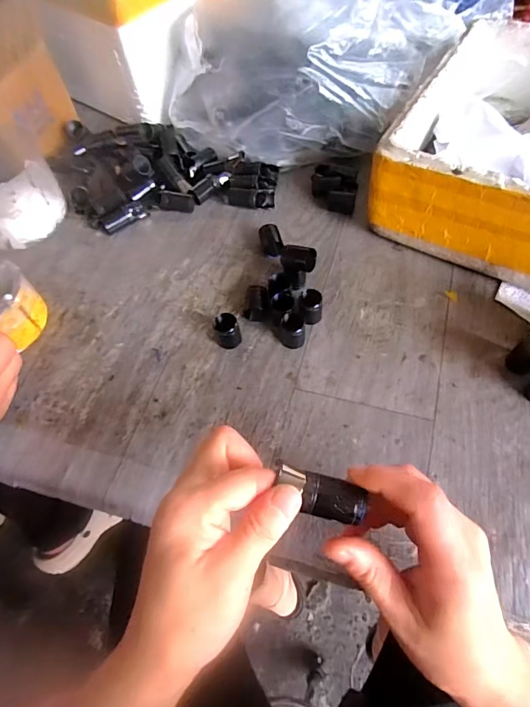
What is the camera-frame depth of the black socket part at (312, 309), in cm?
40.9
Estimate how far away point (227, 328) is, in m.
0.39
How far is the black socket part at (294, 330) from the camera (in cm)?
39.4
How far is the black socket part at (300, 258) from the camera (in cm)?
40.8
